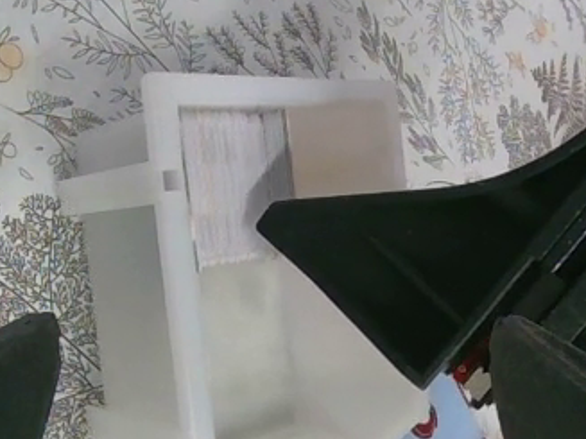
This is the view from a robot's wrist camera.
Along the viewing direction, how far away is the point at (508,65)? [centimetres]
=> 52.2 centimetres
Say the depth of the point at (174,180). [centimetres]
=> 24.6 centimetres
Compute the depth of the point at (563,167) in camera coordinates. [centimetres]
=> 22.7 centimetres
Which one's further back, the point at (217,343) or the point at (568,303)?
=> The point at (217,343)
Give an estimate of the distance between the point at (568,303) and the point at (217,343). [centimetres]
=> 17.4 centimetres
